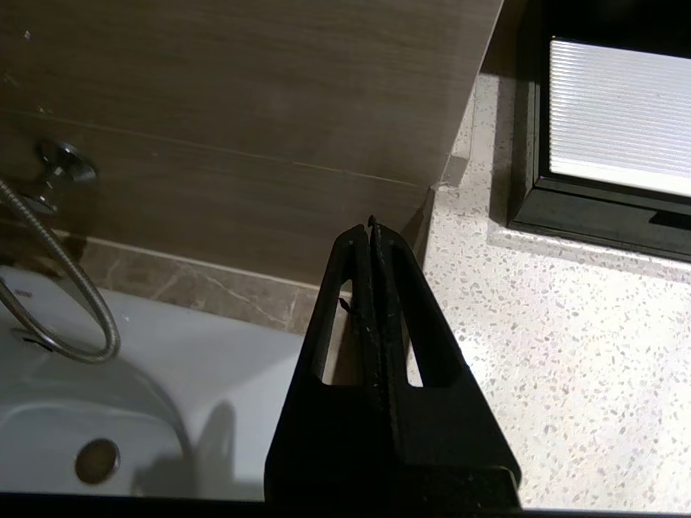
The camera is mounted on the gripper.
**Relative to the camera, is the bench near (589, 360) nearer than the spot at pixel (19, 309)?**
yep

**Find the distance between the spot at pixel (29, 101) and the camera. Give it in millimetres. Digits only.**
412

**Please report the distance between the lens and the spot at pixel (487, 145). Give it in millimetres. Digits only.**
430

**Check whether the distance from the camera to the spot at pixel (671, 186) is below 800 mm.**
yep

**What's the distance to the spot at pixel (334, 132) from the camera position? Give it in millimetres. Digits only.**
370

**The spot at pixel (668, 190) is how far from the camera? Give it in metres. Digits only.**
0.324

